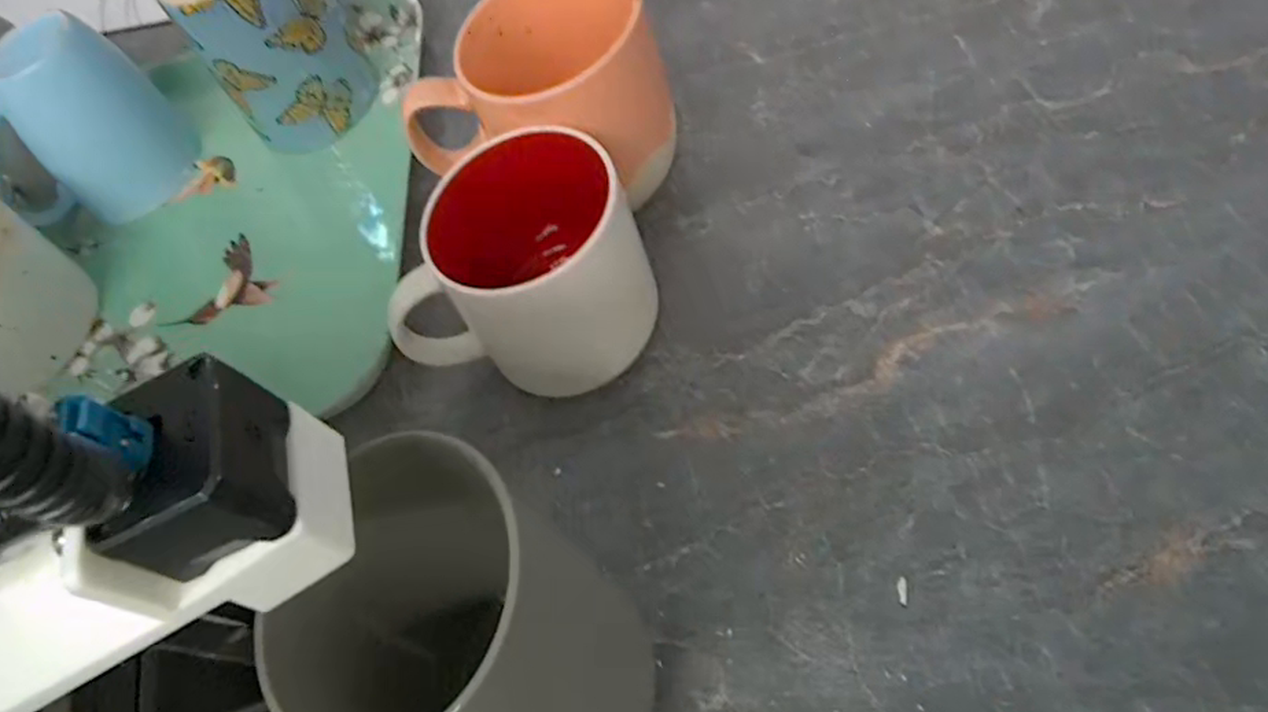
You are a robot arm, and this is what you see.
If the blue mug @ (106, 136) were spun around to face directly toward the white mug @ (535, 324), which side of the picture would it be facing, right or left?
Right
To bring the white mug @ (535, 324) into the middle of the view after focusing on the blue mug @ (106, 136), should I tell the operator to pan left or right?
Right
